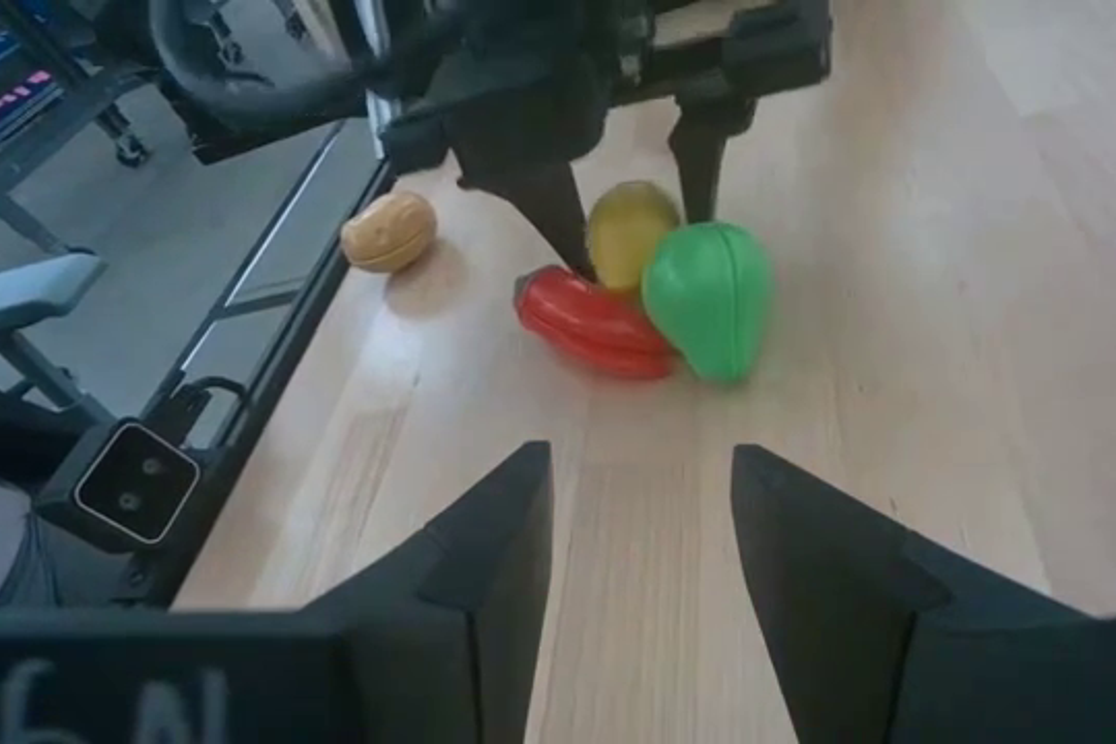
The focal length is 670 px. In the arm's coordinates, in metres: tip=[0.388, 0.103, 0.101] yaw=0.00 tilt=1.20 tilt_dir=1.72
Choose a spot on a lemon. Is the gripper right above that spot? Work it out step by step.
Lemon: at (631, 228)
Going straight down, the gripper lands at: (774, 713)
Error right in the image ~ -0.016 m
Error up in the image ~ 0.176 m
Image right, in the arm's axes = (cos(yaw), sin(yaw)) = (cos(0.00), sin(0.00)) = (1.000, 0.000)
Image up, in the arm's axes = (-sin(yaw), cos(yaw)) = (0.000, 1.000)
Move = error right * image right + error up * image up = -0.016 * (1.000, 0.000) + 0.176 * (0.000, 1.000) = (-0.016, 0.176) m
New position = tip + move = (0.388, 0.103) + (-0.016, 0.176) = (0.372, 0.279) m
Distance to move = sqrt((-0.016)**2 + 0.176**2) = 0.177 m
Lined up (within 0.02 m)? 0.177 >= 0.02, so no
